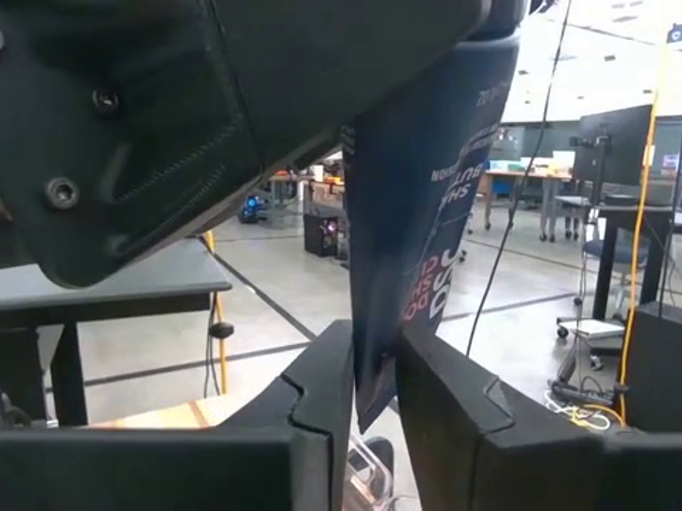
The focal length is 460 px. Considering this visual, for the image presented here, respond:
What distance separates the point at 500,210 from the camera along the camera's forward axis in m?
6.275

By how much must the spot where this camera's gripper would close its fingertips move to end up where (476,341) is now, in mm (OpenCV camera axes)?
(928, 576, 3074)

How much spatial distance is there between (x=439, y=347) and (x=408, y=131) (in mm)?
41

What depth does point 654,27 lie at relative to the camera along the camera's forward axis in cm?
455.2

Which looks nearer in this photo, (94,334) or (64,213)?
(64,213)

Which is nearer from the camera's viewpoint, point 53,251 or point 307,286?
point 53,251

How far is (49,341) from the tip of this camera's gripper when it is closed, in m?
0.992

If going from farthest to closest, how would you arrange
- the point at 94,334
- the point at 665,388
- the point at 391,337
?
the point at 94,334, the point at 665,388, the point at 391,337

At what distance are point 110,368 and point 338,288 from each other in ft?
6.945

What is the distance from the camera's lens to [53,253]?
0.076 metres

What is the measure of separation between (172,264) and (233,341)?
7.202 ft

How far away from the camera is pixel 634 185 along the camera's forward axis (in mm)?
2384

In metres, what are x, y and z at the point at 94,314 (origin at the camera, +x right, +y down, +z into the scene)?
(-0.439, 0.105, 0.812)

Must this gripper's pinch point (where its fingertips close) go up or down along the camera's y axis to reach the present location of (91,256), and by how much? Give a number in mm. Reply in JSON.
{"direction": "up", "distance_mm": 19}

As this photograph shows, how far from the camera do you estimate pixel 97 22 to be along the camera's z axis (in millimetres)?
71

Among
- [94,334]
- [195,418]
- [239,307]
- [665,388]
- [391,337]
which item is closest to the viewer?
[391,337]

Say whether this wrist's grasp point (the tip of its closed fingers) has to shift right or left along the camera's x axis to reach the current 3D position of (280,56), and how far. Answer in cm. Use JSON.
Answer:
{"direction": "left", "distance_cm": 1.8}

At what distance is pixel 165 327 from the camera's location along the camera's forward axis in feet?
10.642

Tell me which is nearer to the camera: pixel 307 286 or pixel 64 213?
pixel 64 213

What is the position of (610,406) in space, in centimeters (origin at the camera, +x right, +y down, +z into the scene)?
(131.8, 74.1, 223.7)

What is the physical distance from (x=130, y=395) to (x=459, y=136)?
104.25 inches

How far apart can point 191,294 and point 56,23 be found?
85.4cm

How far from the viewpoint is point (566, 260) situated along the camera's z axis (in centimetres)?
540.9

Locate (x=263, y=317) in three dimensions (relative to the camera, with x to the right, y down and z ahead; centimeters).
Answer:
(-59.8, 47.8, 355.6)

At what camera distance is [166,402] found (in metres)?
2.298

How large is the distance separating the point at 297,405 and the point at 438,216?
4.3 centimetres

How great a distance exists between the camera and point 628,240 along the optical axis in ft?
9.662
